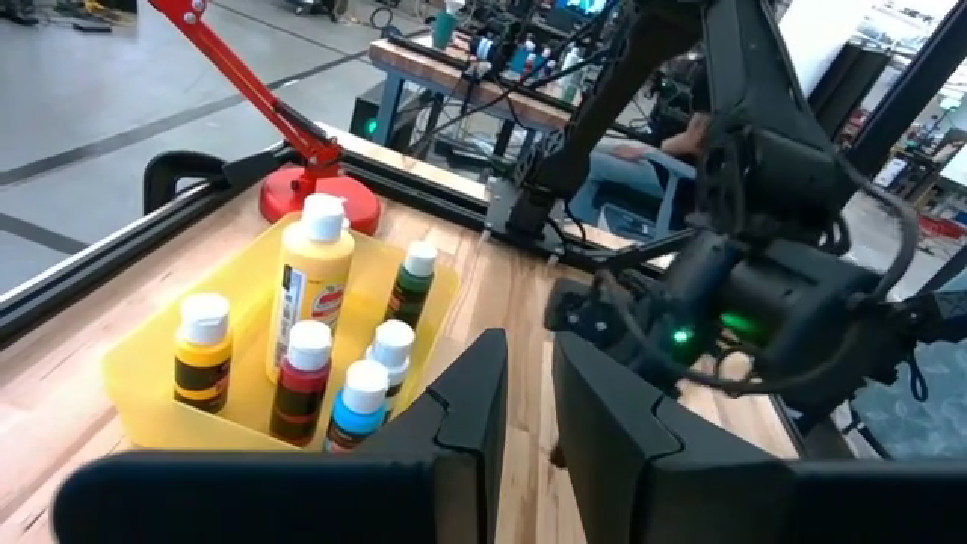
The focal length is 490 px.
What is the separation between the fingertips and the green bottle?
(A) 0.25 m
(B) 0.50 m
(C) 0.35 m
(D) 0.70 m
(C)
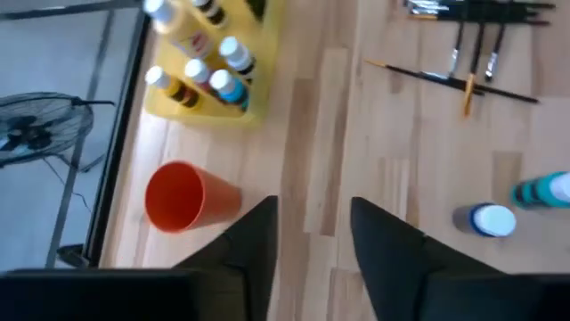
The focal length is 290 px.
What is the separation between the fingertips and the red cup?
(A) 0.17 m
(B) 0.33 m
(C) 0.47 m
(D) 0.24 m
(B)
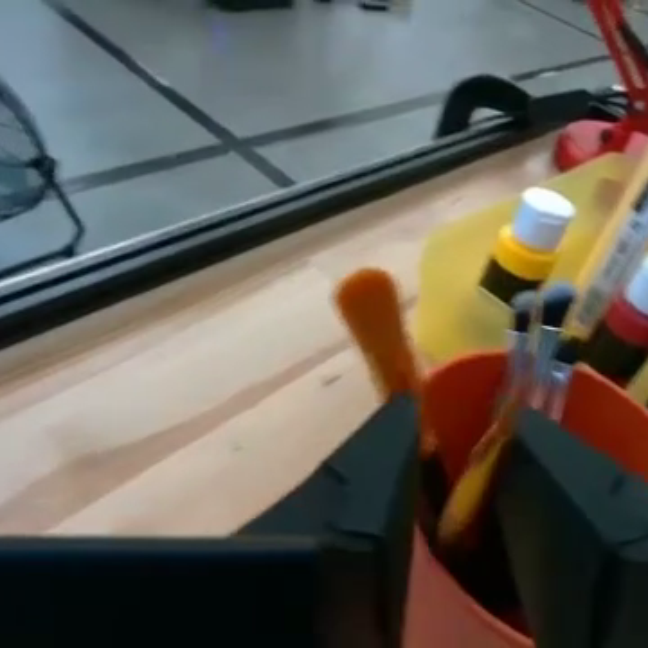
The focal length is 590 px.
What is the separation between the fingertips and the brush at 557,296?
(A) 0.21 m
(B) 0.03 m
(C) 0.11 m
(D) 0.06 m
(D)
